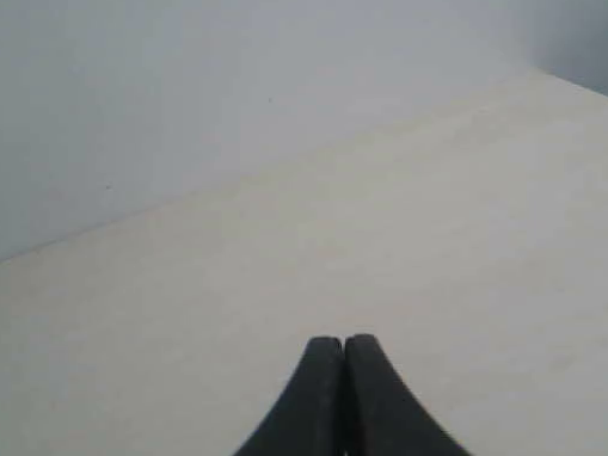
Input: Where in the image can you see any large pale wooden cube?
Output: Can't see any large pale wooden cube.
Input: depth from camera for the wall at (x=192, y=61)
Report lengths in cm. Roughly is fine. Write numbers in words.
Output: Sixty-five centimetres.
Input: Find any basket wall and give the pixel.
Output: Not found.
